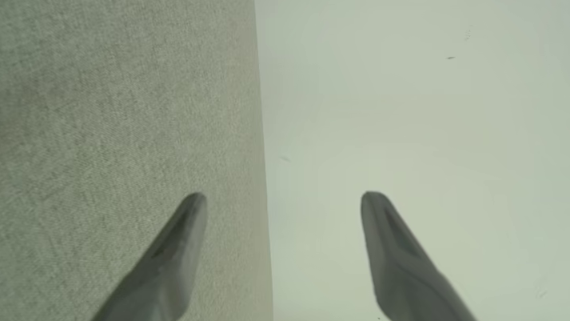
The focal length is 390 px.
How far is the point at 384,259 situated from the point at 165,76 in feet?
0.549

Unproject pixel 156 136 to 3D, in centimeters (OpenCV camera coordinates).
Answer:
(-6.8, -1.2, 20.3)

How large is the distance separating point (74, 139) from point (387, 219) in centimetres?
12.2

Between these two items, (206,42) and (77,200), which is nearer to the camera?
(77,200)

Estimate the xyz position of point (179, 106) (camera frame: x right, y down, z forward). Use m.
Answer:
(-0.062, -0.032, 0.229)

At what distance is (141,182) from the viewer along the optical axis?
0.191 meters

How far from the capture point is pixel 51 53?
5.40 inches

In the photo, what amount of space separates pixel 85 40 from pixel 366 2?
47.6cm

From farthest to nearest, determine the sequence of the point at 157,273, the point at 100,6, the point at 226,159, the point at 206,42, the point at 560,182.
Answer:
the point at 560,182, the point at 226,159, the point at 206,42, the point at 100,6, the point at 157,273

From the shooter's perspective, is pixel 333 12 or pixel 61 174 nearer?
pixel 61 174

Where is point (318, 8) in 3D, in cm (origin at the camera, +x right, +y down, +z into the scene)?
(4.7, -21.4, 56.8)

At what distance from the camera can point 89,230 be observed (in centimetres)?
15.7

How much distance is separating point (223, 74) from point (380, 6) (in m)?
0.335

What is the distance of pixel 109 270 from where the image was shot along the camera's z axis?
0.170 m

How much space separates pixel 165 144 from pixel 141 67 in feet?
0.141

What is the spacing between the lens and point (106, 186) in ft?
0.548

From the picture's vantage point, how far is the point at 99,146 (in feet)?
0.530

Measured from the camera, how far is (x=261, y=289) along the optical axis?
48.9cm

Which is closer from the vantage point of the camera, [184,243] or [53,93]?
[184,243]

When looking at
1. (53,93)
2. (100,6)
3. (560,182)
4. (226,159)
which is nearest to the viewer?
(53,93)

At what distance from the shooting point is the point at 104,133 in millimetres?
164

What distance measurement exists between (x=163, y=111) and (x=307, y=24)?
415mm

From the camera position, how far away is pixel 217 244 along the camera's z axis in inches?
11.95
